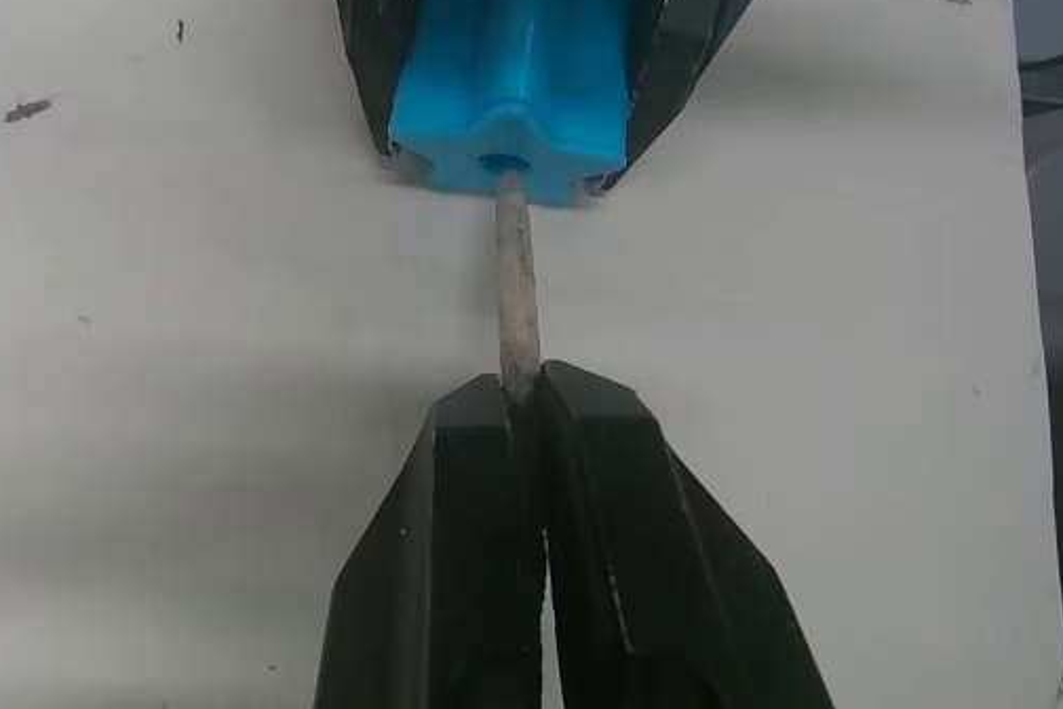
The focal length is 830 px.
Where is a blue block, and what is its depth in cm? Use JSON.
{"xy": [513, 81], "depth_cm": 10.7}
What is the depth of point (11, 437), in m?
0.12
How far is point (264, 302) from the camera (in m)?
0.12
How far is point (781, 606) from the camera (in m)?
0.06
